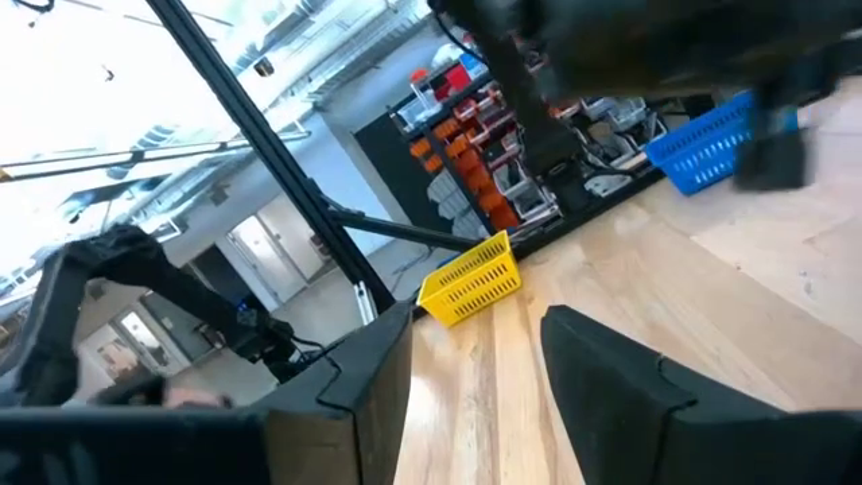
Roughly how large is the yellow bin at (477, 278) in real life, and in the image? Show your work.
Actual span ≈ 14.2 cm
Opposite edges: (427, 309), (513, 257)
Span in pixels = sqrt((513 - 427)^2 + (309 - 257)^2) = 100 px
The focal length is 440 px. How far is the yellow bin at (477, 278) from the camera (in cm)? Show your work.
Distance from the camera = focal length * actual span / span in pixels = 440 * 14.2 / 100 = 62.5 cm
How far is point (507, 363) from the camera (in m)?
0.458
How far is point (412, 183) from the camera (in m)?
3.550
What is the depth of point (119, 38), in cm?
304.4
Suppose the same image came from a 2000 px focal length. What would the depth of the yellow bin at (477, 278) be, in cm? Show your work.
Distance from the camera = focal length * actual span / span in pixels = 2000 * 14.2 / 100 = 284.0 cm
